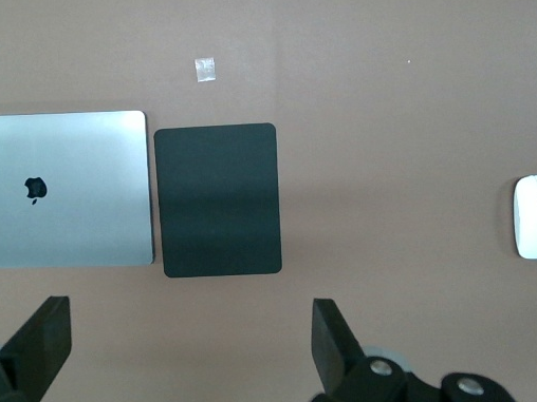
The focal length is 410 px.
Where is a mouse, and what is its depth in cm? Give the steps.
Location: (534, 216)
Opposite edges: (532, 175), (532, 259)
Span in pixels = 259 − 175 = 84 px
Real span ≈ 11.2 cm
Depth = focal length × real span / span in pixels = 410 × 11.2 / 84 = 54.7 cm
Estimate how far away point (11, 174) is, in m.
0.55
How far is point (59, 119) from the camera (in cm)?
54.0
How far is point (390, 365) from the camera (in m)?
0.10
